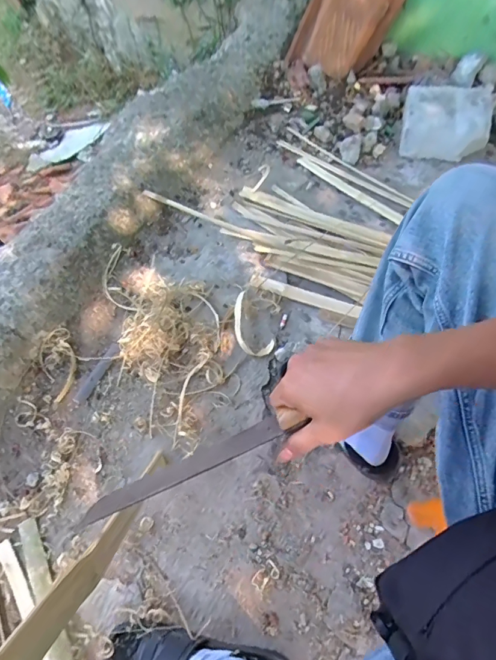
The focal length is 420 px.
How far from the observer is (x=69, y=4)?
217.8 cm

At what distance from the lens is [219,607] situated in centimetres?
67.4

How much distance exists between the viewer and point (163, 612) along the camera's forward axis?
65.9cm

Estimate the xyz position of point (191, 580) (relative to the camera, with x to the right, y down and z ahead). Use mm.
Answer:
(-92, 413, 698)

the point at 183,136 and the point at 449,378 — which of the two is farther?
the point at 183,136

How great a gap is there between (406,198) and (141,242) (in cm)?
69.8

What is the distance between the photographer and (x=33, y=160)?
1.792m

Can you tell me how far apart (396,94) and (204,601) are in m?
1.437

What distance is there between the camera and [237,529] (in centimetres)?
73.9

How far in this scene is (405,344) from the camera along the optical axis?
0.338 metres

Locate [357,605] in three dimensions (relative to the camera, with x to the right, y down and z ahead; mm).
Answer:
(170, 427, 659)

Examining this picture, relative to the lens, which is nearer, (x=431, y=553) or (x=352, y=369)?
(x=352, y=369)

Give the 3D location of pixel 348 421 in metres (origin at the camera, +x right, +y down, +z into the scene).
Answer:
(0.082, 0.074, 0.344)

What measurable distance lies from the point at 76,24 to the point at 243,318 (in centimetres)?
228.2

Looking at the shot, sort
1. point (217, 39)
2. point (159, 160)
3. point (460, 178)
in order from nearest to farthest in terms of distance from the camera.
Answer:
point (460, 178), point (159, 160), point (217, 39)

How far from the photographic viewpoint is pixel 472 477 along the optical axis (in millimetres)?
435

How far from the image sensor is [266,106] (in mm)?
1355

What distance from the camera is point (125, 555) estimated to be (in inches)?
28.44

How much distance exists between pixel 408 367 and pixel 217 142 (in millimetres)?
1134

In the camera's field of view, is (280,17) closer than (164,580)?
No

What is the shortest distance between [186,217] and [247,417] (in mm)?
573

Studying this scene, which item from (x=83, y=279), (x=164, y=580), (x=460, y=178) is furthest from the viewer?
(x=83, y=279)

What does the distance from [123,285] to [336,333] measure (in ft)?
1.696
